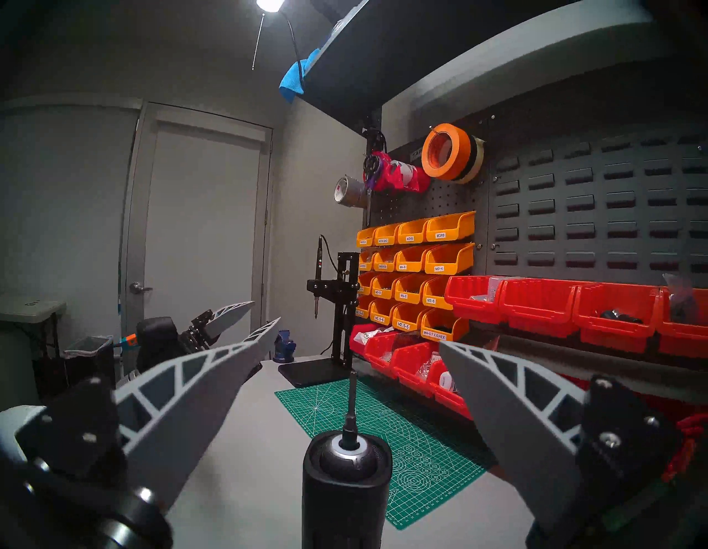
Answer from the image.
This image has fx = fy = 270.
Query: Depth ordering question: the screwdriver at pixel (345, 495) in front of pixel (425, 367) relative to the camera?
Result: yes
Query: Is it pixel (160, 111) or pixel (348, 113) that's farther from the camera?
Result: Of the pair pixel (160, 111) and pixel (348, 113), the one farther out is pixel (160, 111).
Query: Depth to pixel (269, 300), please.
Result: In this image, the depth of pixel (269, 300) is roughly 2.33m.
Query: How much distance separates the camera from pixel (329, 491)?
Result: In camera coordinates, pixel (329, 491) has a depth of 0.14m.
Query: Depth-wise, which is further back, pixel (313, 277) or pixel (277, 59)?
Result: Out of pixel (313, 277) and pixel (277, 59), the one further from the camera is pixel (277, 59).
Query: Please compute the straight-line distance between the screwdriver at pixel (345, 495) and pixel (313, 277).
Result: Between the screwdriver at pixel (345, 495) and pixel (313, 277), the distance is 1.49m.
